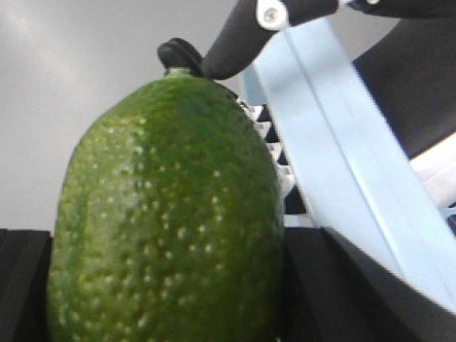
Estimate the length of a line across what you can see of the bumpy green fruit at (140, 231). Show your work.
Actual size ≈ 4.7 cm
Edge pixels: (55, 231), (282, 231)
Size in pixels = 282 - 55 = 227 px
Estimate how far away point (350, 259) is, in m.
0.098
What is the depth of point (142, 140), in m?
0.103
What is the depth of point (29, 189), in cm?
148.5
